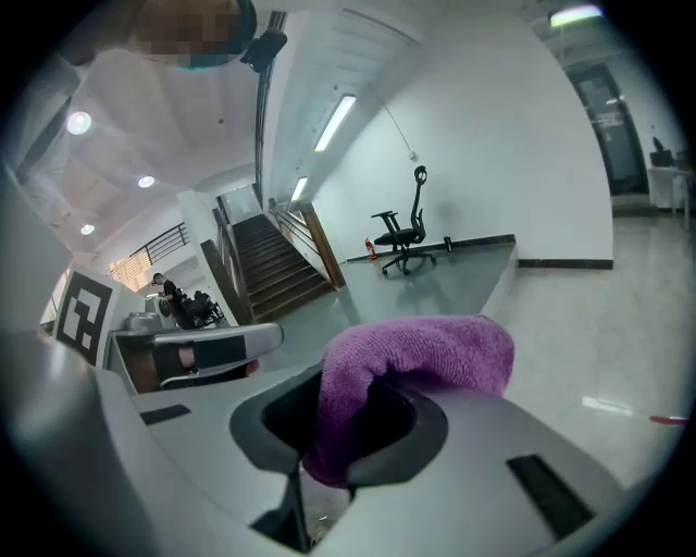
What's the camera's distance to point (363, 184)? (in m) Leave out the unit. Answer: 2.65
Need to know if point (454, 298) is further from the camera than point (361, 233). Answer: no
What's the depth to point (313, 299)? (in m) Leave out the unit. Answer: 2.27
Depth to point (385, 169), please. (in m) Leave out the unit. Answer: 2.14
